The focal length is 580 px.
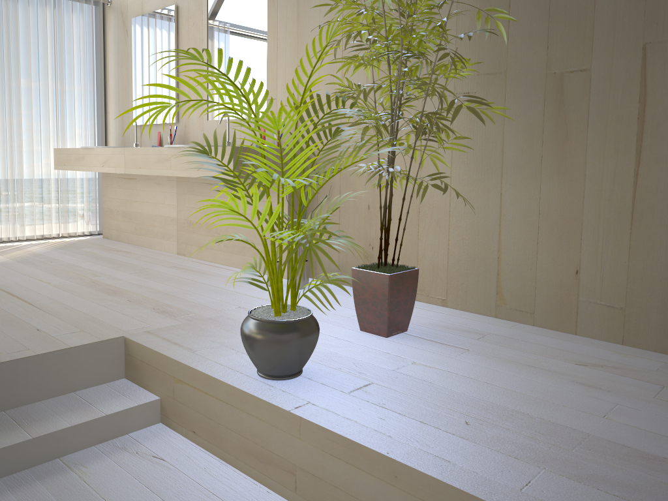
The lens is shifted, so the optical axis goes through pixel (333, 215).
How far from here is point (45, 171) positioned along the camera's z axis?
4.78 metres

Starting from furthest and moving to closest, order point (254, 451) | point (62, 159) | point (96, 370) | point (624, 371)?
point (62, 159)
point (96, 370)
point (624, 371)
point (254, 451)

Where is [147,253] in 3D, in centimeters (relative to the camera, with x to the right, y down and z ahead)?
(-139, 28, 430)

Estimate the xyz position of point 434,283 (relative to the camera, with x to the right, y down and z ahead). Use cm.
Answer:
(50, 34, 288)

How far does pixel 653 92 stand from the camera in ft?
7.10

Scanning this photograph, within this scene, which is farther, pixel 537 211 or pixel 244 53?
pixel 244 53

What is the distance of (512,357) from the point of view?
6.94 ft

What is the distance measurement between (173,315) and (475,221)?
1450mm

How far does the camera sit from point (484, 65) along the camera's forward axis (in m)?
2.63

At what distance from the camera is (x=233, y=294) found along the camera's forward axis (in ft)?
9.94

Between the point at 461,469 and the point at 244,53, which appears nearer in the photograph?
the point at 461,469

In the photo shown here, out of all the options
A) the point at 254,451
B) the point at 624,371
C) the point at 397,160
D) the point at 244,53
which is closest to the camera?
the point at 254,451

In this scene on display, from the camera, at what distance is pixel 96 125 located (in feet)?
16.6

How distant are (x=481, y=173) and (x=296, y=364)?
1342 millimetres

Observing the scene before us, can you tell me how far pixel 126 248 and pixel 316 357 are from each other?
2924mm

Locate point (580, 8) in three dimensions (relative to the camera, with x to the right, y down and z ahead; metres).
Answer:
(0.99, -0.84, 2.33)

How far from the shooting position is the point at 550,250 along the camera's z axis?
2.47 metres

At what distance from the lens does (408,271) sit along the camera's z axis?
2.34 metres

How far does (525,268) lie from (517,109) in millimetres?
701

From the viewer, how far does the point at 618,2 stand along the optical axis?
7.32 feet

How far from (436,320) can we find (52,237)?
360cm

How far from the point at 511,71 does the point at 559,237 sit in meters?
0.76

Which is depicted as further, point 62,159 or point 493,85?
point 62,159
